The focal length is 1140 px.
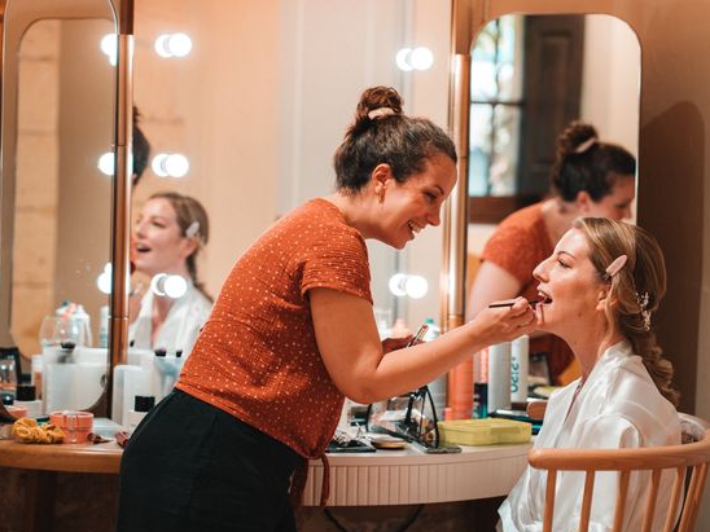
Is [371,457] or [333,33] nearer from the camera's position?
[371,457]

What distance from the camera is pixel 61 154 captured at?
2527mm

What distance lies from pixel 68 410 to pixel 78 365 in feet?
0.34

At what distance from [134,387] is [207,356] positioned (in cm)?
78

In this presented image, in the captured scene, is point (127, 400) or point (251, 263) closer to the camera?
point (251, 263)

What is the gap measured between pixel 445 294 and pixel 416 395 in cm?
41

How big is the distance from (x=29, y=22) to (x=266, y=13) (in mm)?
554

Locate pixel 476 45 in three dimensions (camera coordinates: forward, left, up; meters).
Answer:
(2.82, -0.30, 0.55)

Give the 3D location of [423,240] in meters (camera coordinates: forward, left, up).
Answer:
(2.72, -0.16, 0.06)

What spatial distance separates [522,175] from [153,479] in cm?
249

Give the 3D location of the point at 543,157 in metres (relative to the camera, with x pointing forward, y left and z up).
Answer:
(4.09, -0.68, 0.39)

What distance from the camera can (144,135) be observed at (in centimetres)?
260

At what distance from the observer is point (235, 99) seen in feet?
8.86

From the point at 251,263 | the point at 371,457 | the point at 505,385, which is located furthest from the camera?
the point at 505,385

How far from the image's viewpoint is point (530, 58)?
3.63 m

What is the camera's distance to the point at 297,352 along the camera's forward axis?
173 cm

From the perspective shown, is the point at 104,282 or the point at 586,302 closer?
the point at 586,302

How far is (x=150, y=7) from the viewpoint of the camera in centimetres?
258

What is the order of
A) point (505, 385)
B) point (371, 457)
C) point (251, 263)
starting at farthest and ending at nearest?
point (505, 385), point (371, 457), point (251, 263)

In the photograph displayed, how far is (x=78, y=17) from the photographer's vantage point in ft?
8.23

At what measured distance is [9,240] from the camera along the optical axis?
2.43 metres

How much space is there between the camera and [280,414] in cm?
174

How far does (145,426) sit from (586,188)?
154cm
